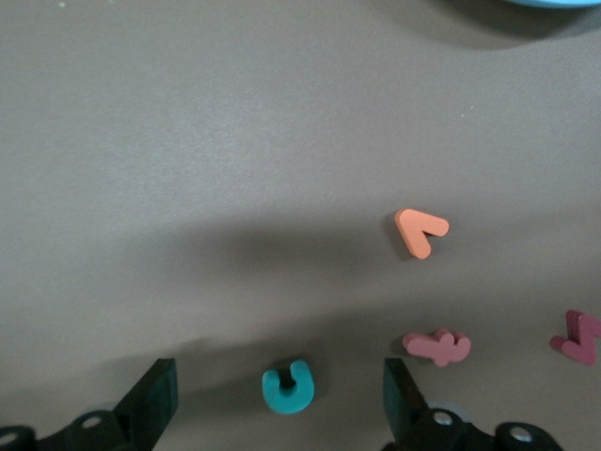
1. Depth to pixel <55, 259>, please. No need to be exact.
6 inches
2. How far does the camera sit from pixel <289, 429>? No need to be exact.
7 inches
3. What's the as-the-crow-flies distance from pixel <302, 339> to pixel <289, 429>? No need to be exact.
2 inches
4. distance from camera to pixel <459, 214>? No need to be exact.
7 inches
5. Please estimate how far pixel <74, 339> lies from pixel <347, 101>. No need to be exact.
7 inches
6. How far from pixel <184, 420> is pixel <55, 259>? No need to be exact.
4 inches
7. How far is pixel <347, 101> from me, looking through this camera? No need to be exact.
7 inches
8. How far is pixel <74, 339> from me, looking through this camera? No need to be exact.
7 inches
